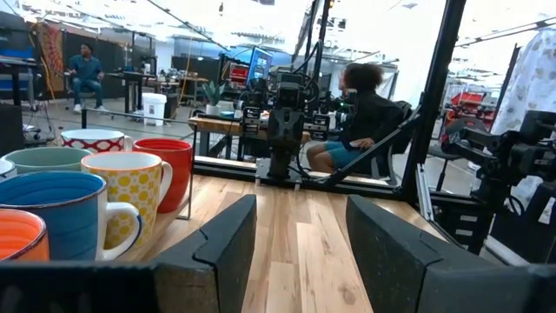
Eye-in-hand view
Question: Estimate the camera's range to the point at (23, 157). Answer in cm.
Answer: The depth is 33.5 centimetres.

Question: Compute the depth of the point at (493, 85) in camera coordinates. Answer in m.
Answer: Around 4.194 metres.

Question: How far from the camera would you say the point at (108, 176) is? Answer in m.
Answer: The point at (108, 176) sits about 0.296 metres away.

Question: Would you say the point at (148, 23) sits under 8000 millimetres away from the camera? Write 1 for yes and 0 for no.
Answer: 1

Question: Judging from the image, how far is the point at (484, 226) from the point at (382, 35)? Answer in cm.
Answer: About 453.9 centimetres, straight-line.

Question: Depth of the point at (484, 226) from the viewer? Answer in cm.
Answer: 77.5 centimetres, roughly.

